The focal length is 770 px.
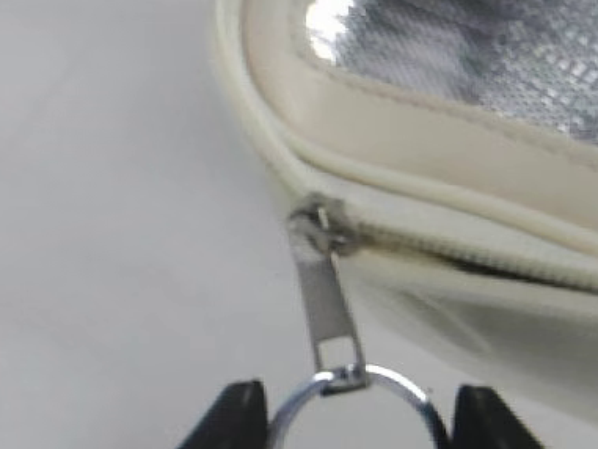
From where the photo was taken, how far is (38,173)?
329 millimetres

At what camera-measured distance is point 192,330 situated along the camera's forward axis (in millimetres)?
281

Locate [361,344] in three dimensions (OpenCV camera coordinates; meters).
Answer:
(0.021, 0.040, 0.256)

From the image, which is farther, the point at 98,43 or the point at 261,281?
the point at 98,43

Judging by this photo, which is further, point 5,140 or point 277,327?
point 5,140

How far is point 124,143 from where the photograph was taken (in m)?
0.32

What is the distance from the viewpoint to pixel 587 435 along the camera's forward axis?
0.23 metres

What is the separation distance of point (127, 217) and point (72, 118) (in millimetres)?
58

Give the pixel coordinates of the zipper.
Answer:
[576,275]

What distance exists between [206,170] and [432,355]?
115 millimetres

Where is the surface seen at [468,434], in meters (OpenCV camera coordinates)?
(0.023, 0.028, 0.101)

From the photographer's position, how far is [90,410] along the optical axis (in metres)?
0.28

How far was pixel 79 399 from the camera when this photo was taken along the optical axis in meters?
0.28

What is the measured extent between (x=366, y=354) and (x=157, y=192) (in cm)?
10.8

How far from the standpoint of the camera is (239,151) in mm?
303

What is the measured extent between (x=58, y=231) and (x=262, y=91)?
0.686ft

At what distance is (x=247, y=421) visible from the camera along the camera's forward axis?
10.3cm
